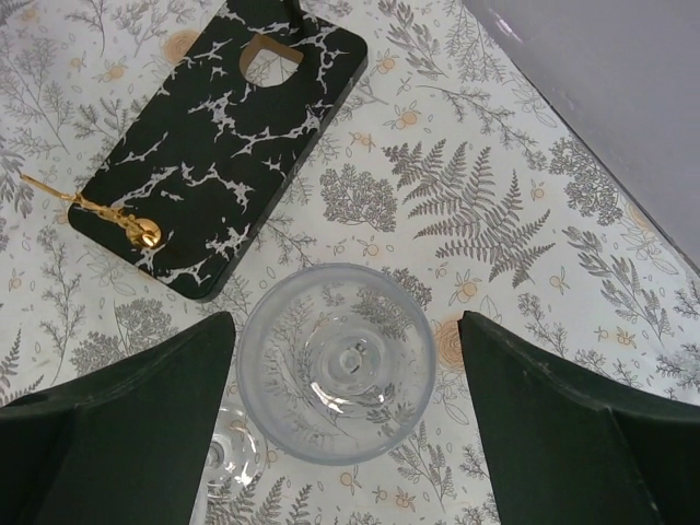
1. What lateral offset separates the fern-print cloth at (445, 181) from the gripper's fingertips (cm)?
7.9 right
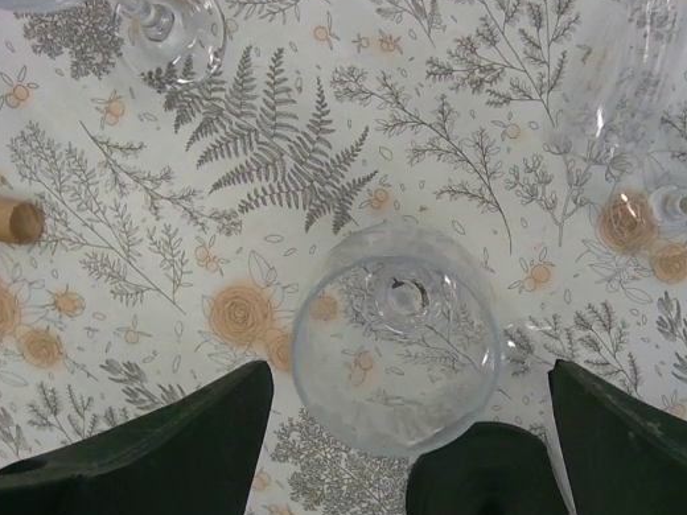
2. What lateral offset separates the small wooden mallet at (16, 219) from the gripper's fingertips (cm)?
24.8 left
